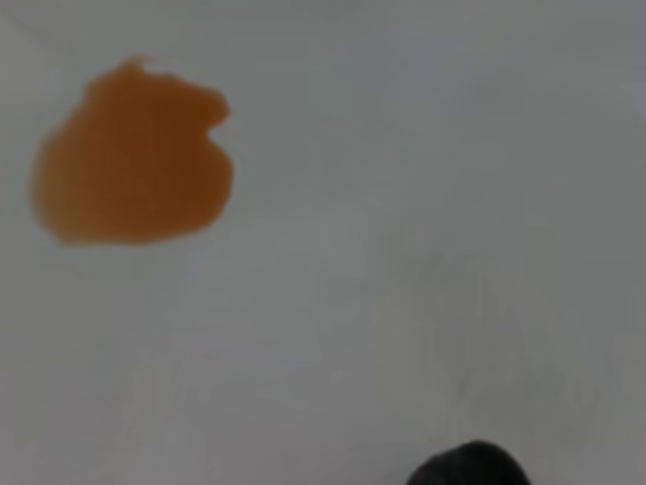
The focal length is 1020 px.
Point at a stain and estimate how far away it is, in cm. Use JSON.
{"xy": [133, 172], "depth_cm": 23.7}
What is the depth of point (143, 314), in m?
0.219
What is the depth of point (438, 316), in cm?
23.5
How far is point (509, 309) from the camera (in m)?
0.240
